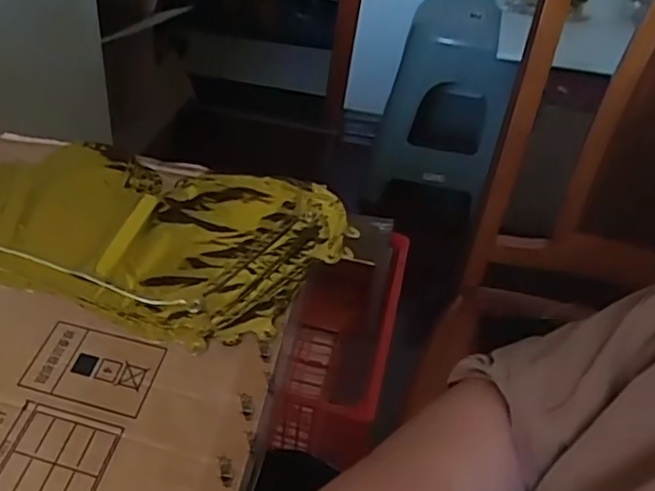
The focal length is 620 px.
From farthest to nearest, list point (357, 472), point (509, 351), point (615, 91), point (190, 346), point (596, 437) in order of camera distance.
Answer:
point (615, 91), point (190, 346), point (509, 351), point (357, 472), point (596, 437)

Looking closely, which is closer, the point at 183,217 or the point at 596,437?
the point at 596,437

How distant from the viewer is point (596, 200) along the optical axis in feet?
3.866

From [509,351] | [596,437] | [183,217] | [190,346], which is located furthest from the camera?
[183,217]

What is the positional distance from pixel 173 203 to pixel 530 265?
2.271 ft

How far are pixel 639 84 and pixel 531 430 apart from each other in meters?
0.832

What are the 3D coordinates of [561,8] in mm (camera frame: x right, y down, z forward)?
(324, -342, 1033)

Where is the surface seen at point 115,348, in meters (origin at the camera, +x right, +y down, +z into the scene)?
(-0.160, 0.078, 0.438)

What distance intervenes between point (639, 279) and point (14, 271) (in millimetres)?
991

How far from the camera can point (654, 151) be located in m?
1.071

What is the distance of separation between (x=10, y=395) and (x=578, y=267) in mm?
944

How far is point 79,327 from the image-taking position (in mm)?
447

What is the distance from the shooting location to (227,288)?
0.512 meters

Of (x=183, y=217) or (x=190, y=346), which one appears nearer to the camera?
(x=190, y=346)

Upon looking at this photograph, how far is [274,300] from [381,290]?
518 millimetres

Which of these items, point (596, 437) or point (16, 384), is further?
point (16, 384)

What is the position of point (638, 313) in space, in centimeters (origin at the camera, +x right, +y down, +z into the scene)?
(13.1, 3.2, 30.8)

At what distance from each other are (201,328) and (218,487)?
0.133 meters

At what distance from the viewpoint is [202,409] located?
1.359 ft

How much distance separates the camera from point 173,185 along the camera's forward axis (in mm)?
614

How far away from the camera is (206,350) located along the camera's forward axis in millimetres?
450

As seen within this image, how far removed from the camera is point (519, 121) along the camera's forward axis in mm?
1140

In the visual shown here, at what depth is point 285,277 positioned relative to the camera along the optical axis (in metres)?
0.531
